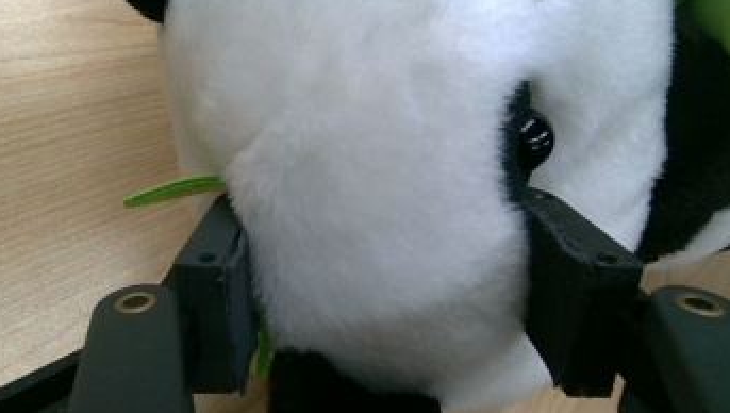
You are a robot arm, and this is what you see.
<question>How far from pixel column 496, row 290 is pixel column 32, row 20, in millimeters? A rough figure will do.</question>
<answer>170 mm</answer>
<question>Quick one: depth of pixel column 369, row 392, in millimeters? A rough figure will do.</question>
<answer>85 mm</answer>
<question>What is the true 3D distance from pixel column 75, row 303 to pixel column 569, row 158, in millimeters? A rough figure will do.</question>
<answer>120 mm</answer>
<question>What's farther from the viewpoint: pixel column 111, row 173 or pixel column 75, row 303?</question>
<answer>pixel column 111, row 173</answer>
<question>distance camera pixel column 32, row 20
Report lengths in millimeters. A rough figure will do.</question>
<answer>149 mm</answer>
